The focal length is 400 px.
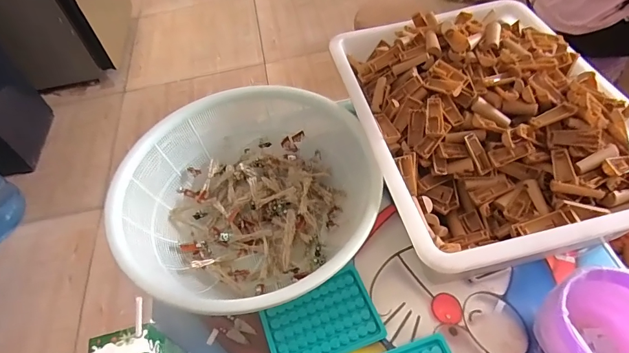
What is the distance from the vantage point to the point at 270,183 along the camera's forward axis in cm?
56.7

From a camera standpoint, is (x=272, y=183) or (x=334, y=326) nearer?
(x=334, y=326)

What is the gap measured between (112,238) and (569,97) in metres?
0.565

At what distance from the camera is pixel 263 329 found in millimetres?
466

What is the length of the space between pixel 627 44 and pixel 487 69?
833 millimetres

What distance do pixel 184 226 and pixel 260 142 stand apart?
16.9 cm

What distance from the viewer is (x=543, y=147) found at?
0.474m

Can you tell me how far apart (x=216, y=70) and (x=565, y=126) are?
1.475 metres

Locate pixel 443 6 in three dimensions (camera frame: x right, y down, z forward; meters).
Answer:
(0.588, -0.776, 1.799)

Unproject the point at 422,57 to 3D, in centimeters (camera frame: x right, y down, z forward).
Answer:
(14.5, -16.0, 52.9)

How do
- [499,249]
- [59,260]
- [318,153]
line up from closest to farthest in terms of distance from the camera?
[499,249] < [318,153] < [59,260]

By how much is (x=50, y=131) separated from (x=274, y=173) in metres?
1.322

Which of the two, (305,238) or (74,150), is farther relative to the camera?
(74,150)

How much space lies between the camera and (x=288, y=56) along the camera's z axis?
66.44 inches

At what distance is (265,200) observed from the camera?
559mm

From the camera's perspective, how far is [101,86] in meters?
1.674

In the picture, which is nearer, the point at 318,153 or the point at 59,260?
the point at 318,153

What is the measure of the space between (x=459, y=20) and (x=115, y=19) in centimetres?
163.8

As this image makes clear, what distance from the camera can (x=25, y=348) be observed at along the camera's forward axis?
1.009 m

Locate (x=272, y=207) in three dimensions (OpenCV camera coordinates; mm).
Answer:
(-58, 43, 538)

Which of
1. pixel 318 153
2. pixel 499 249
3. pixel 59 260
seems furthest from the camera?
pixel 59 260

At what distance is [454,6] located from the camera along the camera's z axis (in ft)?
5.877

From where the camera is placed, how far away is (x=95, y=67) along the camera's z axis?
1.671 meters
